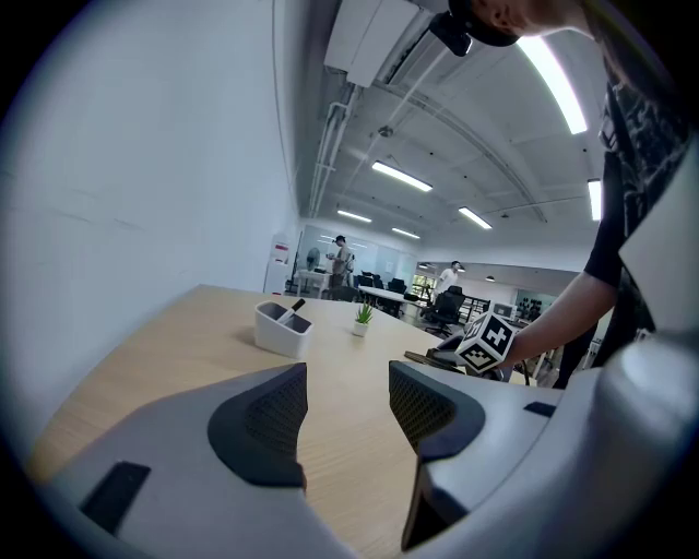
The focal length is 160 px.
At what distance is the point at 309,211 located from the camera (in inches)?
190.54

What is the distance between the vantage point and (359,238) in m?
5.154

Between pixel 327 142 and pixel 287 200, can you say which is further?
pixel 287 200

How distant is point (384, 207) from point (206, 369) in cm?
581.3

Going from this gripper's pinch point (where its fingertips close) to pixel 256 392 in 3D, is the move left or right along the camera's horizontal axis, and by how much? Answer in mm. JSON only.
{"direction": "left", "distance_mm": 48}

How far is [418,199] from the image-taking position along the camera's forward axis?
460.1 centimetres

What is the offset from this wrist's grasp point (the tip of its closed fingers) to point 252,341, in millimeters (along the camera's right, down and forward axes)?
(-237, 90, 239)

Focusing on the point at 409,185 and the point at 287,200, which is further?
the point at 409,185

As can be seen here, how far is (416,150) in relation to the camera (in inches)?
108.97

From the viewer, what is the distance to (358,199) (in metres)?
5.061

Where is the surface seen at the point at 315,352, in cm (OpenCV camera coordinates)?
(-8.2, 17.3, 37.9)

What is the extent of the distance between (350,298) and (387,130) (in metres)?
2.754

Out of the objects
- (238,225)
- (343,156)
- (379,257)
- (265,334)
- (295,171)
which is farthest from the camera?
(379,257)

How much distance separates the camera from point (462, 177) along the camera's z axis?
305.7cm

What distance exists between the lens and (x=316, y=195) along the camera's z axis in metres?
4.199

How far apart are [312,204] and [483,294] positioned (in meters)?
6.247

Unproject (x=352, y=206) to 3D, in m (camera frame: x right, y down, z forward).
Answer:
(0.114, -2.448, 5.126)

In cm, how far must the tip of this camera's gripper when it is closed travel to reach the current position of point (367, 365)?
30.2

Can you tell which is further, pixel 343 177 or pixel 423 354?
pixel 343 177

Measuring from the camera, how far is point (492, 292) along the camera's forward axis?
4480 mm

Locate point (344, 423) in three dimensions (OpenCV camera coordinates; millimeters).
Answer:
(-6, 204, 193)

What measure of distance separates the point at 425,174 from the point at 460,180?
0.886 m

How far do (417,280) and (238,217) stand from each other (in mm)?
5580

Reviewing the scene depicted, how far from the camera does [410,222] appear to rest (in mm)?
5443

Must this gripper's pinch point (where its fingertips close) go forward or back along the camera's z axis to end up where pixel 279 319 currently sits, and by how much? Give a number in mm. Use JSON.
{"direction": "forward", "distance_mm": 266}

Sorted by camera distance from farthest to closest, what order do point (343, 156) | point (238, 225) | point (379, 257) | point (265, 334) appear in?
point (379, 257) → point (343, 156) → point (238, 225) → point (265, 334)

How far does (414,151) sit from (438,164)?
644mm
